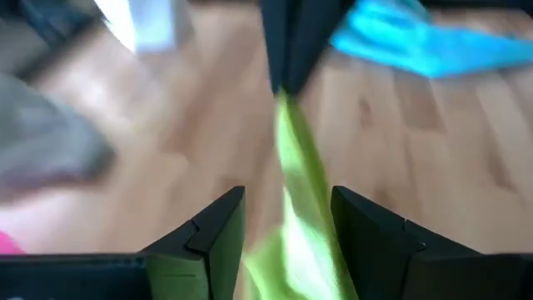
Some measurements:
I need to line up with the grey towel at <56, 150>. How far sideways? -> 21.3 cm left
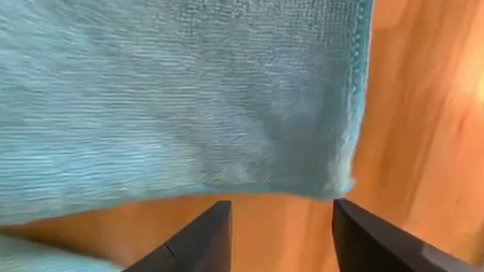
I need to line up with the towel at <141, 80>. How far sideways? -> 5.2 cm left
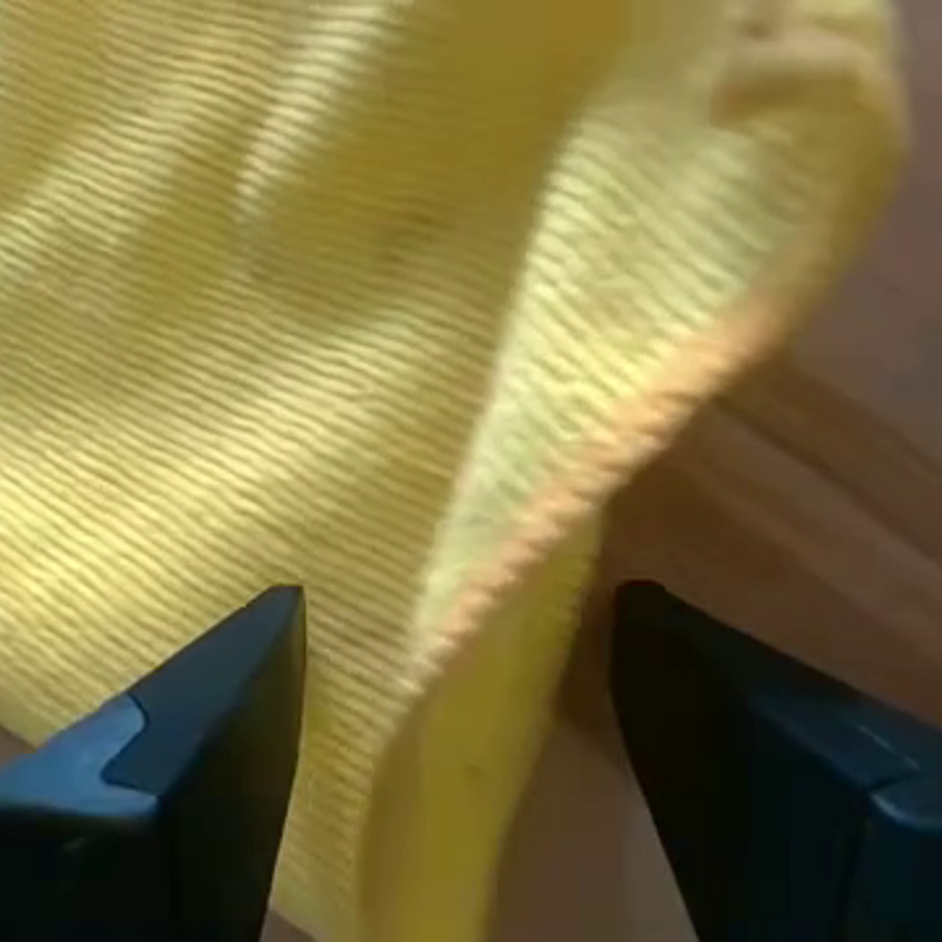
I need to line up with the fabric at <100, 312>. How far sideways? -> 5.3 cm left
